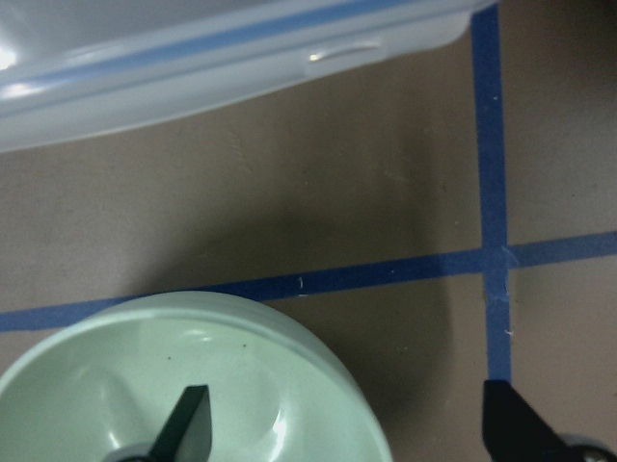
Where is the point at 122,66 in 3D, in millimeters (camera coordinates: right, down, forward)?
(-36, -32, 86)

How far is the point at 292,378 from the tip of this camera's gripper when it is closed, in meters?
0.029

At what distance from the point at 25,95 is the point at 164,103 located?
28mm

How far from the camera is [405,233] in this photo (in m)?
0.176

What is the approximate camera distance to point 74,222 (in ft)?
0.576

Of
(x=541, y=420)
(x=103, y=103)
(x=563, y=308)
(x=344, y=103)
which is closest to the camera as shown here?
(x=103, y=103)

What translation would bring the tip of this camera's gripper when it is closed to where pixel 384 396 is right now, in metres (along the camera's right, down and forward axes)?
(0.020, 0.014, 0.034)

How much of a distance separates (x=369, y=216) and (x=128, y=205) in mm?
93

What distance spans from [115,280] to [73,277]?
0.055ft

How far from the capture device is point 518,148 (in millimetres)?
167

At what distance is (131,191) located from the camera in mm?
172

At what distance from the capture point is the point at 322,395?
170 mm

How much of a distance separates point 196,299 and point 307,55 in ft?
0.335

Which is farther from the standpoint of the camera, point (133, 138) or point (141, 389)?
point (141, 389)

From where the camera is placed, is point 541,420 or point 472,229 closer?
point 541,420

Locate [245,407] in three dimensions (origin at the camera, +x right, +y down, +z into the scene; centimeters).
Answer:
(-2.8, 7.6, 19.3)

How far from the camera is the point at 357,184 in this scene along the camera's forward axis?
171mm

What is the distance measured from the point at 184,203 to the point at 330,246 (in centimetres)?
5.9

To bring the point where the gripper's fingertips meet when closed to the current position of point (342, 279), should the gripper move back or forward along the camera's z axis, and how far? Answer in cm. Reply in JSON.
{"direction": "forward", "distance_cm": 2.0}

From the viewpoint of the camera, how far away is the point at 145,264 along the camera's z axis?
18.0 centimetres

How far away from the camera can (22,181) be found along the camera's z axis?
171 mm

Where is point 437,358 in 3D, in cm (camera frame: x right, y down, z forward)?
(5.4, 5.4, 19.0)

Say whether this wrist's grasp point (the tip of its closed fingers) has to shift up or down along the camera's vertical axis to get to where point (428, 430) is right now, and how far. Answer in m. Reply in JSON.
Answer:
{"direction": "down", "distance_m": 0.031}

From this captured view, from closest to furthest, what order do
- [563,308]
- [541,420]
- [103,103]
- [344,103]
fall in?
[103,103], [541,420], [344,103], [563,308]

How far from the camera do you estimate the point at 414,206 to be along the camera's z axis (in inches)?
6.80
